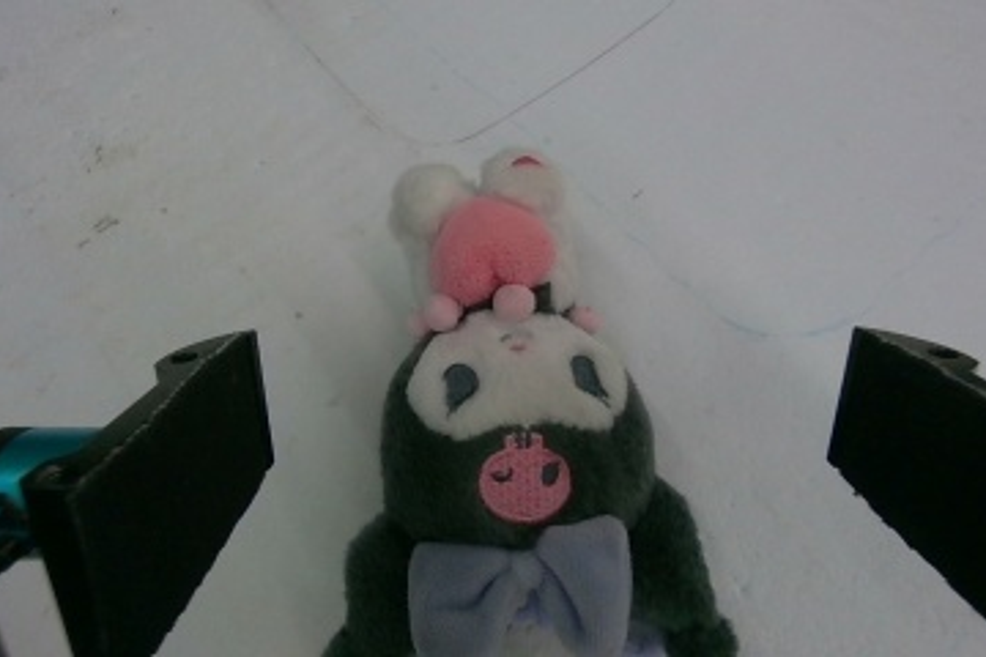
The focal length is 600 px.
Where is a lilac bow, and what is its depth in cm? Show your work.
Position in the image: (475, 581)
Endpoints: (409, 587), (631, 587)
Size in the image = 631 − 409 = 222 px
Real size ≈ 4.5 cm
Distance from the camera = focal length × real size ÷ size in the image = 600 × 4.5 ÷ 222 = 12.2 cm
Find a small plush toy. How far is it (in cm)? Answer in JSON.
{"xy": [527, 554], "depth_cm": 12.1}
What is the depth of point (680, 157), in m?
0.209
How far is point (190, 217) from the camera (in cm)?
21.0
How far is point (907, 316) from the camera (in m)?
0.182
